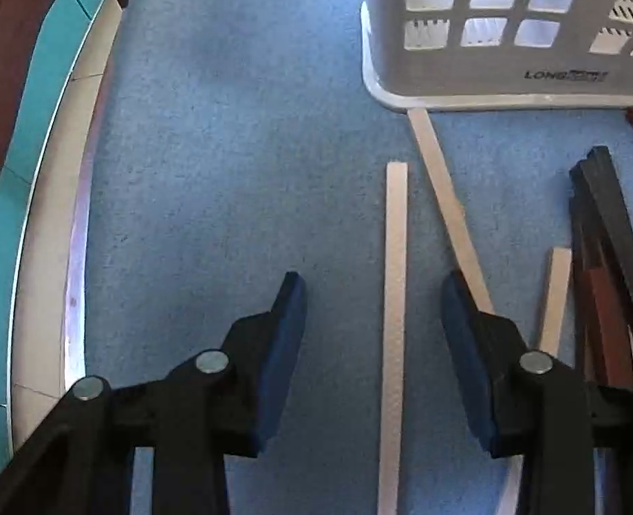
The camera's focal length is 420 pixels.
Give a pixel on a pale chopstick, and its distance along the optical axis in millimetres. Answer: (395,286), 123 millimetres
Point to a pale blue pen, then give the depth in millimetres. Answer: I can't spot any pale blue pen.
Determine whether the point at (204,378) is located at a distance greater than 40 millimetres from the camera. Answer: yes
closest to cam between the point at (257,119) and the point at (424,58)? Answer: the point at (424,58)
